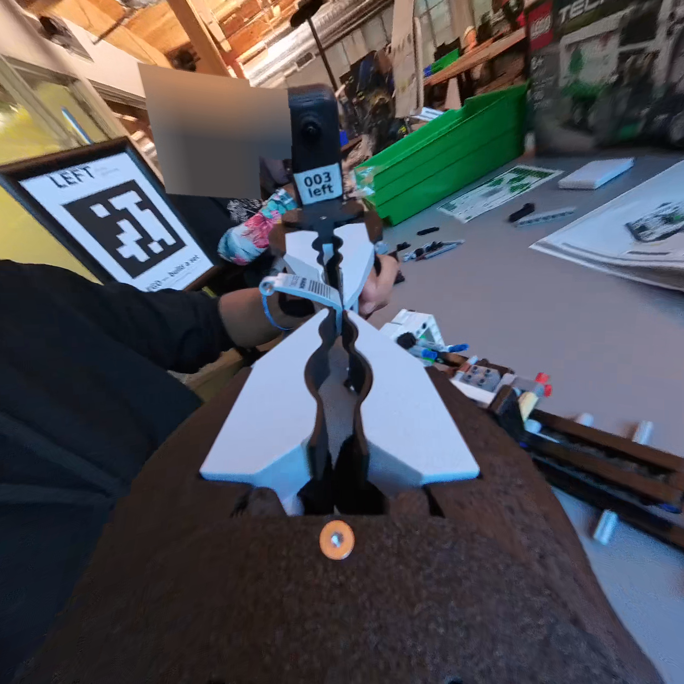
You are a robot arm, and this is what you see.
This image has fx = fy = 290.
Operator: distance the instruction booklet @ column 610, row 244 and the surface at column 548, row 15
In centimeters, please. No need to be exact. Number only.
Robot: 34
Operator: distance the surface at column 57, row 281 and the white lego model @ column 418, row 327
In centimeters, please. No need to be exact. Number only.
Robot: 39
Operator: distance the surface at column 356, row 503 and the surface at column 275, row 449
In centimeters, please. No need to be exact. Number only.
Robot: 16
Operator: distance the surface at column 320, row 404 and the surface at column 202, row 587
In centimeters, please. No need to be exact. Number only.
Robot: 5
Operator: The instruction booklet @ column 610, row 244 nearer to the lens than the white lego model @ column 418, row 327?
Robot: nope
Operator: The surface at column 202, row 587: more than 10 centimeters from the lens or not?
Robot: nope
